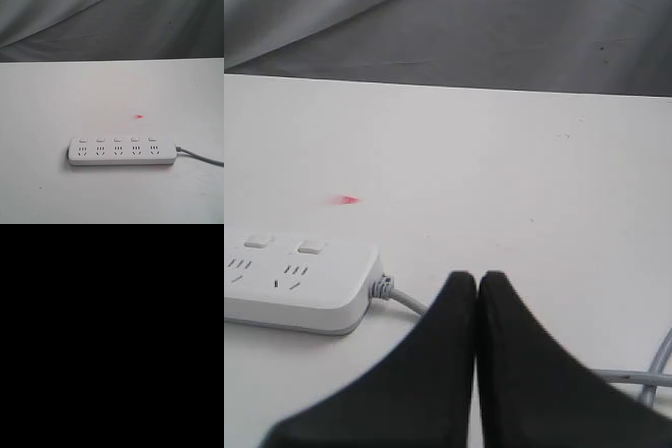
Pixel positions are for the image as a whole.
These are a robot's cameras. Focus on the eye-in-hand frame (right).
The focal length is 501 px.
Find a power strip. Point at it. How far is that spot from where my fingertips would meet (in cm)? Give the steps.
Where the fingertips would meet: at (477, 333), depth ≈ 12.0 cm
Power strip: at (253, 278), depth ≈ 34.3 cm
Ahead = object depth - fingertip depth = 34.3 - 12.0 = 22.3 cm
Right of the fingertips ≈ -14.9 cm
Down from the fingertips ≈ 2.4 cm
Total distance = √(ahead² + right² + down²) = √(22.3² + (-14.9)² + 2.4²) = 26.9 cm
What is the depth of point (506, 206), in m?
0.462
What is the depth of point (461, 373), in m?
0.073
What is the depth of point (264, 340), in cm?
33.6
